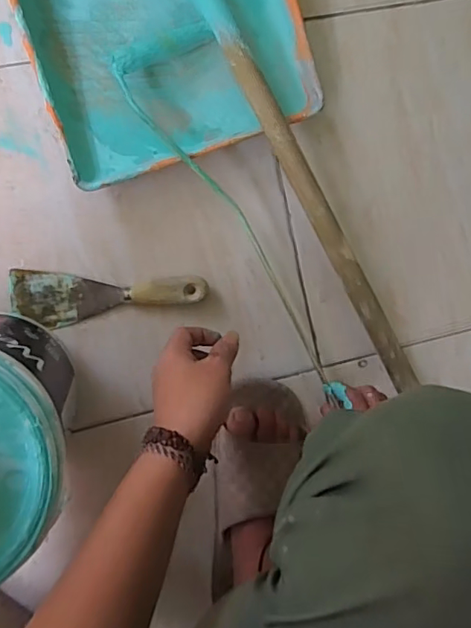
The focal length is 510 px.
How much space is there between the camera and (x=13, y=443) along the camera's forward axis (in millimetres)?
358

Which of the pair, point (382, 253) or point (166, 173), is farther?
point (382, 253)

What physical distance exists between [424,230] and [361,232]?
0.076 metres

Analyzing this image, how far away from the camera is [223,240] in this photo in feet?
1.817

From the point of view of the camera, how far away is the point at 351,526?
0.255 metres

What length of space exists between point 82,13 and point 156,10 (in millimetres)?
76

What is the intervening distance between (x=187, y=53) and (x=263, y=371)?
35.2cm

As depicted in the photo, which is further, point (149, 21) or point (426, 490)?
point (149, 21)

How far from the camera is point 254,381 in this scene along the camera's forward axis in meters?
0.571

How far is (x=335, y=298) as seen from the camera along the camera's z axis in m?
0.591

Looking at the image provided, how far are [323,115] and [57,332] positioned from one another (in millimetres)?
380

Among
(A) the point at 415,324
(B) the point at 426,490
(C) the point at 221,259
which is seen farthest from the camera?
(A) the point at 415,324

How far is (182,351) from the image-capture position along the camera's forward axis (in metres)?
0.430

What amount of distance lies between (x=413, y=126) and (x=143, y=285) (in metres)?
0.360

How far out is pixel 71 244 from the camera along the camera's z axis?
51.7 cm

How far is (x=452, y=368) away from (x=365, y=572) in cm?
44.4

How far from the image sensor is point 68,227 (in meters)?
0.514

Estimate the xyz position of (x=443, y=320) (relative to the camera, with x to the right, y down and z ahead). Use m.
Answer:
(0.242, 0.002, 0.631)

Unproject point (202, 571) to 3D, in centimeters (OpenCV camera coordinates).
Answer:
(-4.0, 27.3, 60.3)

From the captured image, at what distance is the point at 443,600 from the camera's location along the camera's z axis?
222mm

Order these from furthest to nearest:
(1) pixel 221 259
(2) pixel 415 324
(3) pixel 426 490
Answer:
(2) pixel 415 324, (1) pixel 221 259, (3) pixel 426 490

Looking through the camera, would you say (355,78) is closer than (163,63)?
No

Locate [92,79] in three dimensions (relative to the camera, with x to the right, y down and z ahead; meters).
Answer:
(-0.146, -0.239, 0.480)
